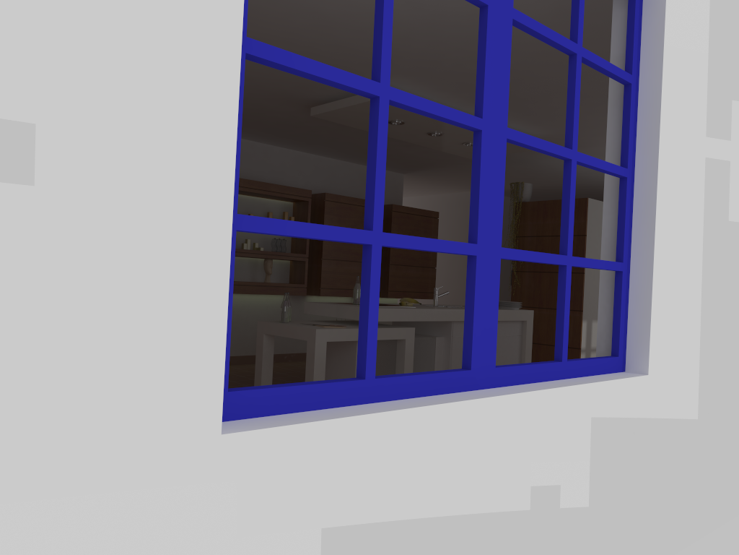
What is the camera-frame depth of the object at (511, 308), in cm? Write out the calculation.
Edges: (499, 307), (521, 308)
True span across the line of sight ≈ 20.9 cm
Apparent span = sqrt((521 - 499)^2 + (308 - 307)^2) = 22 px
Focal length ≈ 640 px
Depth = focal length * true span / apparent span = 640 * 20.9 / 22 = 608.0 cm
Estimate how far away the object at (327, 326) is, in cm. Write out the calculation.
Edges: (313, 324), (345, 326)
True span across the line of sight ≈ 24.4 cm
Apparent span = sqrt((345 - 313)^2 + (326 - 324)^2) = 32 px
Depth = focal length * true span / apparent span = 640 * 24.4 / 32 = 488.0 cm
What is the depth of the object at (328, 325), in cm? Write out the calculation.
Edges: (306, 324), (346, 326)
True span across the line of sight ≈ 29.6 cm
Apparent span = sqrt((346 - 306)^2 + (326 - 324)^2) = 40 px
Depth = focal length * true span / apparent span = 640 * 29.6 / 40 = 473.6 cm
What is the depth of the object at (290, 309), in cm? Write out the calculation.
Edges: (289, 293), (289, 322)
True span across the line of sight ≈ 22.4 cm
Apparent span = 322 - 293 = 29 px
Depth = focal length * true span / apparent span = 640 * 22.4 / 29 = 494.3 cm
